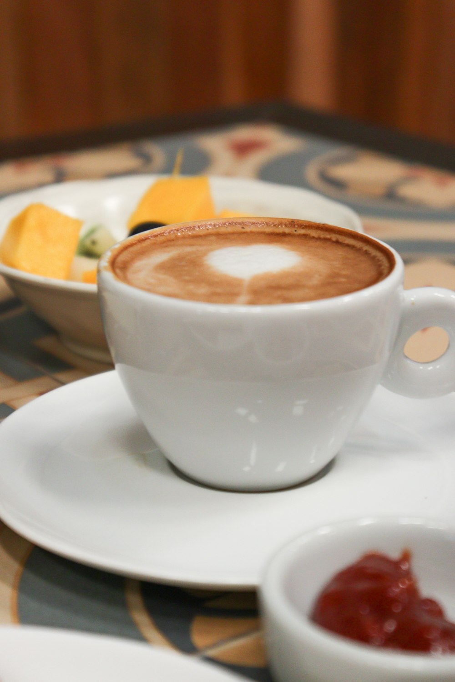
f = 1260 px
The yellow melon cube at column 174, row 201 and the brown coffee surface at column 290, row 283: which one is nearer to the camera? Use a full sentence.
Out of the yellow melon cube at column 174, row 201 and the brown coffee surface at column 290, row 283, closest to the camera is the brown coffee surface.
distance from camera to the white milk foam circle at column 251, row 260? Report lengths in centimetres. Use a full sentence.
From where the picture was taken, the white milk foam circle at column 251, row 260 is about 35.3 cm away.
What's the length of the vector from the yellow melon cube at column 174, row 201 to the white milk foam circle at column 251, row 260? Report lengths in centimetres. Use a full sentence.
The direct distance between the yellow melon cube at column 174, row 201 and the white milk foam circle at column 251, row 260 works out to 14.2 cm.
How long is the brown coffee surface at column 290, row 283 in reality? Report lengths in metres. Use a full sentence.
The maximum extent of the brown coffee surface at column 290, row 283 is roughly 0.079 m.
